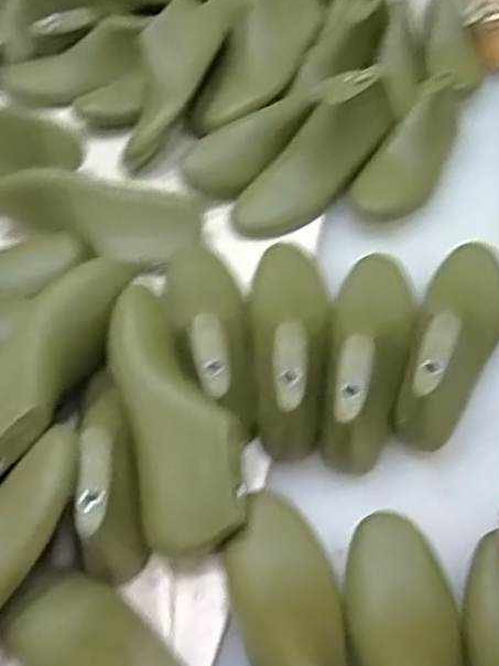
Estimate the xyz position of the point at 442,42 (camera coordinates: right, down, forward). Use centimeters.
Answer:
(26.9, -40.3, 105.0)

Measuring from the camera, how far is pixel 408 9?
3.700ft

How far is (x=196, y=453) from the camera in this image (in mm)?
593

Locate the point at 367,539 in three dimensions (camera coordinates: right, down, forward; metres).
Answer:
(0.092, 0.161, 0.562)

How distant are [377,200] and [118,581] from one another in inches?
21.11

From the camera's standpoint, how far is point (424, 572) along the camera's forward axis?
0.541 metres

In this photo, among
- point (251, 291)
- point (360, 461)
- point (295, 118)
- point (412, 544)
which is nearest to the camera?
point (412, 544)

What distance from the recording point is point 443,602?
53.1 cm

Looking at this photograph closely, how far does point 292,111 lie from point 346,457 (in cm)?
45.3

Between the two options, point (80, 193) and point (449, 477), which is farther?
point (80, 193)

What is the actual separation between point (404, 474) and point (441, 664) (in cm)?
19.1

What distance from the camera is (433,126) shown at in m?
0.910

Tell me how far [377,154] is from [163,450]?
1.563 ft

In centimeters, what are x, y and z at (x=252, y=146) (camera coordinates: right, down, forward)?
(0.5, -22.2, 90.5)

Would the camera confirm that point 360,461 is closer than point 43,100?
Yes

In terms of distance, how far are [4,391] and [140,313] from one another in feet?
0.431

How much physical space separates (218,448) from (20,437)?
0.156 m

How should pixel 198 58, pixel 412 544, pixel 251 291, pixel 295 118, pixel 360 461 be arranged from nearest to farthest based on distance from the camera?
pixel 412 544, pixel 360 461, pixel 251 291, pixel 295 118, pixel 198 58

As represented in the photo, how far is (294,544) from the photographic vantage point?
0.569m

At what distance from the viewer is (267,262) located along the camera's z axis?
778mm

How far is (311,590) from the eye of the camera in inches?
21.46

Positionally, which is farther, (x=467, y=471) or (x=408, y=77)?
(x=408, y=77)

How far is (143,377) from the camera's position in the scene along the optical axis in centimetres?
62.9
